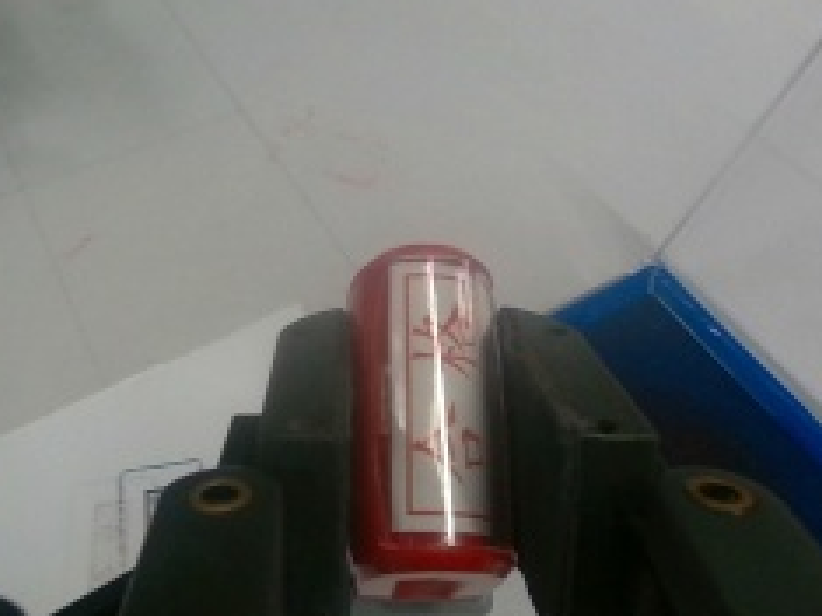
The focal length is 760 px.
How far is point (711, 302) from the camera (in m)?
0.250
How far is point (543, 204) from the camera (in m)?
0.282
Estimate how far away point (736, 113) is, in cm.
31.2
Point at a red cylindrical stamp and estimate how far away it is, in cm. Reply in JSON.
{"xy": [431, 554], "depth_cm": 8.3}
